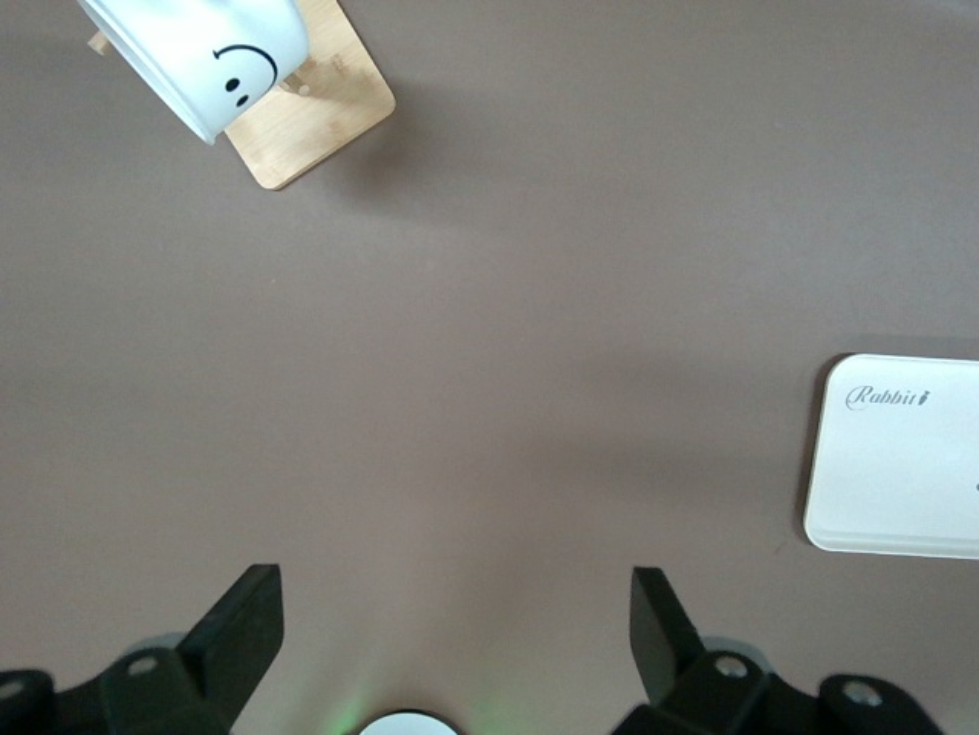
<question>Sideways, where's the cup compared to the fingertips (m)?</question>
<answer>0.139 metres left.</answer>
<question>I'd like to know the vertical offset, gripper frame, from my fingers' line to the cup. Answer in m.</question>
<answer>0.215 metres up.</answer>
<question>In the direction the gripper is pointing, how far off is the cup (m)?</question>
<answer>Approx. 0.165 metres.</answer>
